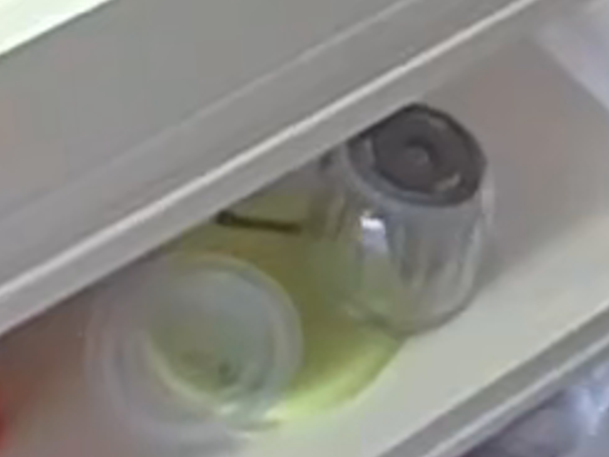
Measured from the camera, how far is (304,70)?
0.666 metres

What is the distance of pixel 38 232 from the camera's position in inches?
25.14

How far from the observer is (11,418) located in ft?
3.047

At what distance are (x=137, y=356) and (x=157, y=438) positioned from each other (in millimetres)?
43

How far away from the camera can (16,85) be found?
62.3cm

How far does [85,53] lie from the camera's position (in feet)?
2.080

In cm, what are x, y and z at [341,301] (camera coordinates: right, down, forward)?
(2.0, 3.8, 96.4)

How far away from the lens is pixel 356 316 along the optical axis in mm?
964

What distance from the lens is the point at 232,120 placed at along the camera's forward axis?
660 millimetres

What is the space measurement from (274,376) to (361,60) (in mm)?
285

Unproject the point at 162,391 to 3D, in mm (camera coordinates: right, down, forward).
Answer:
(-71, 82, 936)

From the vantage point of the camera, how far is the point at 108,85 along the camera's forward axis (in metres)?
0.638

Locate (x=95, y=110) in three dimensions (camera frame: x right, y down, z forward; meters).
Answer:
(-0.072, -0.041, 0.639)

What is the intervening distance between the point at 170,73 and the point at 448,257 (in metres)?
0.298

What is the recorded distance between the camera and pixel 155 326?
0.935 m
